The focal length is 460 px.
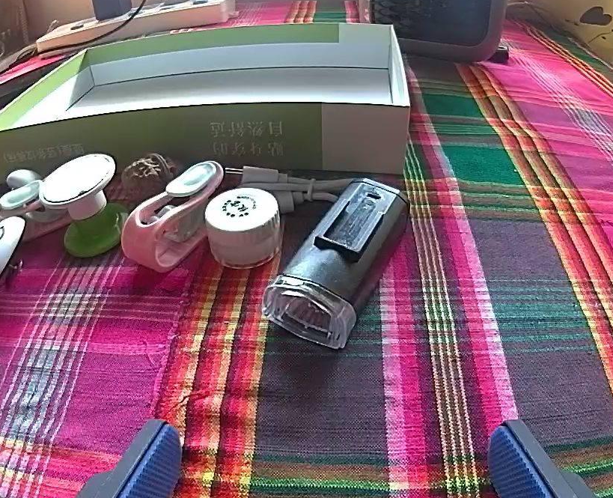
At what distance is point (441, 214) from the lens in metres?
0.188

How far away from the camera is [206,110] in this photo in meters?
0.196

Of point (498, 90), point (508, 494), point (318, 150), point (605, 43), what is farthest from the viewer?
point (605, 43)

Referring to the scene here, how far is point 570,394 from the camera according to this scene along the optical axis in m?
0.120

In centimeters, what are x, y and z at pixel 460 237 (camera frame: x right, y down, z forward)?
(6.1, -0.6, 17.7)

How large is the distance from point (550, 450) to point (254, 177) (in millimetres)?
146

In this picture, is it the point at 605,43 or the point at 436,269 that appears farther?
the point at 605,43

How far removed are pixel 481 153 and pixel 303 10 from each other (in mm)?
382

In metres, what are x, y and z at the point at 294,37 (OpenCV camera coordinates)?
(-0.010, -0.151, 0.306)

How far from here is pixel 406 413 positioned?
0.396 ft

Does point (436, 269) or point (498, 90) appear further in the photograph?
point (498, 90)

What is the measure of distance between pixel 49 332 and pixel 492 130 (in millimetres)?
245

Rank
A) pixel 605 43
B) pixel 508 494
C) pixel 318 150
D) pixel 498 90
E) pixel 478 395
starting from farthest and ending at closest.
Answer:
pixel 605 43, pixel 498 90, pixel 318 150, pixel 478 395, pixel 508 494

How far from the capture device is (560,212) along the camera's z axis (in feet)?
0.619

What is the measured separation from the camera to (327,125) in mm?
196

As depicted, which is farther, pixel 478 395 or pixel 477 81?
pixel 477 81

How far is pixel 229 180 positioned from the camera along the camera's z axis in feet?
0.615

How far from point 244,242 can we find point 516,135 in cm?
17.7

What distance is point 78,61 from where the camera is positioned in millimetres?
310

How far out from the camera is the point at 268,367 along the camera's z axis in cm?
13.5

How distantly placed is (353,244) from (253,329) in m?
0.042

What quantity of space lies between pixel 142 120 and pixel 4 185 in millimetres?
115

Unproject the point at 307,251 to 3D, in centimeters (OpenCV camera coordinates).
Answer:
(0.0, 0.1, 14.2)
